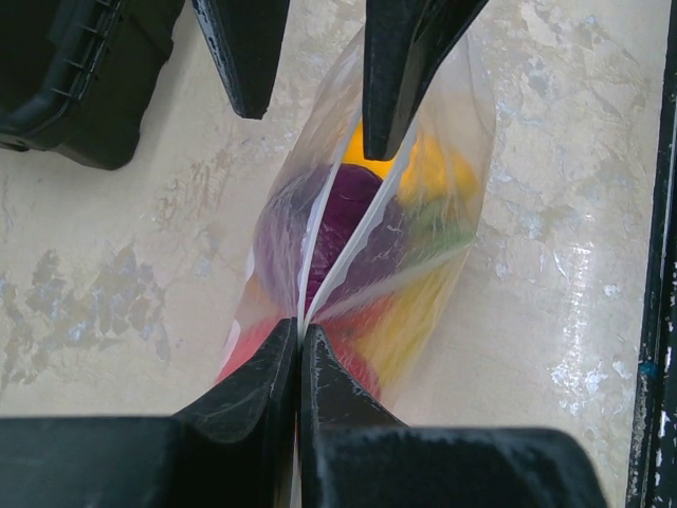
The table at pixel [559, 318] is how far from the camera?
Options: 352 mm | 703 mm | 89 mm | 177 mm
352 mm
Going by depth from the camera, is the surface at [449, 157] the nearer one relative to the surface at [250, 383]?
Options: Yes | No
No
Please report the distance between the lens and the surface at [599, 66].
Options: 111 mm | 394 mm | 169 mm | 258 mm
394 mm
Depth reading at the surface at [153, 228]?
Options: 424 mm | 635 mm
424 mm
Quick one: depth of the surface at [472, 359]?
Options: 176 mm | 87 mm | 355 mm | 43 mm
355 mm
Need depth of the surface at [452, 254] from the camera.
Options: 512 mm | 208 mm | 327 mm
208 mm
